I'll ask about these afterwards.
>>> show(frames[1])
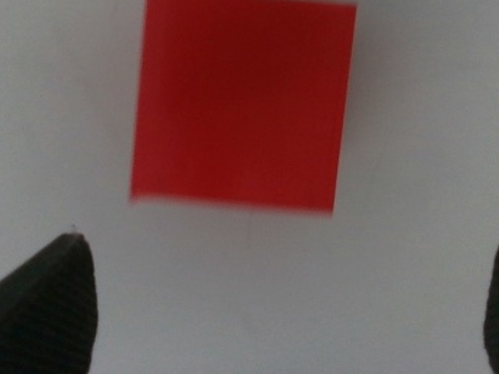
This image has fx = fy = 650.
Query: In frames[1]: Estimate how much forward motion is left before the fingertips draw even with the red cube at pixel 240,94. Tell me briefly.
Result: Approx. 0.045 meters.
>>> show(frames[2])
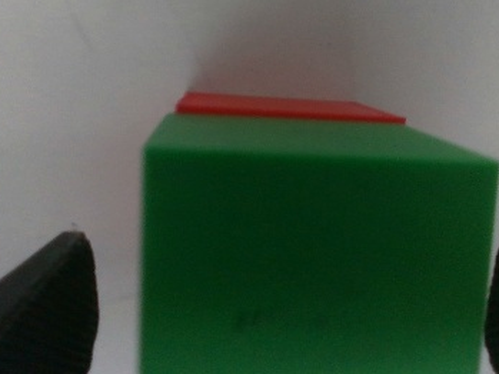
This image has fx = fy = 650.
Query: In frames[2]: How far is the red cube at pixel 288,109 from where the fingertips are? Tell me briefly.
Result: Around 0.060 meters to the red cube at pixel 288,109.
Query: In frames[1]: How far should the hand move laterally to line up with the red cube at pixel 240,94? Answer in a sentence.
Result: My estimate is 0.010 meters to the left.
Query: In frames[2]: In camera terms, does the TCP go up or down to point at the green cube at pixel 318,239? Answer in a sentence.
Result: Shift up.
